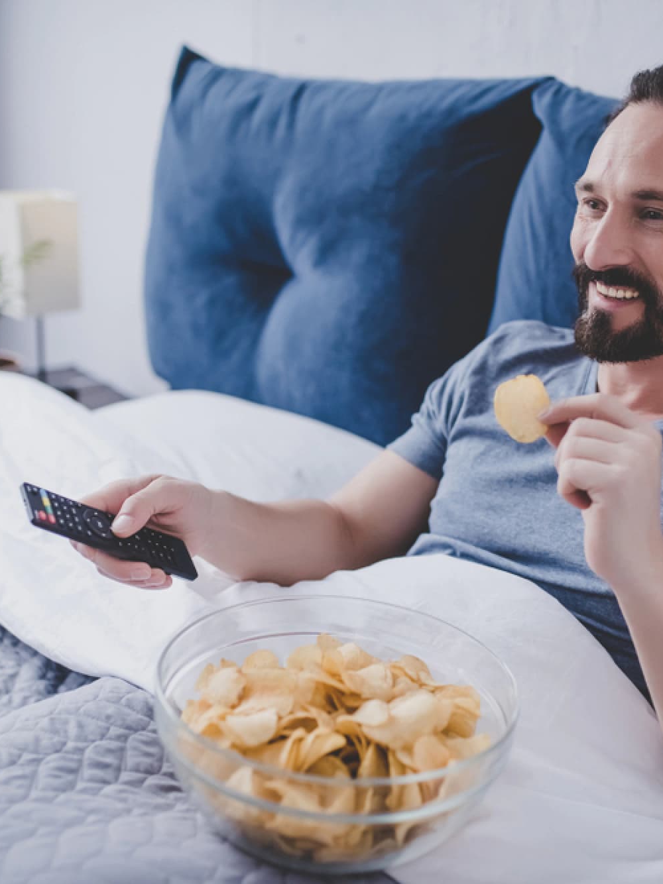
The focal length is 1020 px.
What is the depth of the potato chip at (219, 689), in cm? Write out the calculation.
Opposite edges: (197, 686), (245, 686)
Actual size ~ 3.2 cm
Size in the image = 245 - 197 = 48 px
Depth = focal length * actual size / size in the image = 1020 * 3.2 / 48 = 68.0 cm
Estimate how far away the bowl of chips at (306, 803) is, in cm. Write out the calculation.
Opposite edges: (154, 714), (518, 714)
Actual size ~ 23.3 cm
Size in the image = 518 - 154 = 364 px
Depth = focal length * actual size / size in the image = 1020 * 23.3 / 364 = 65.3 cm
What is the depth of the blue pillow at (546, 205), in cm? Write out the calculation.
Opposite edges: (576, 87), (530, 320)
Actual size ~ 29.2 cm
Size in the image = sqrt((576 - 530)**2 + (320 - 87)**2) = 237 px
Depth = focal length * actual size / size in the image = 1020 * 29.2 / 237 = 125.7 cm
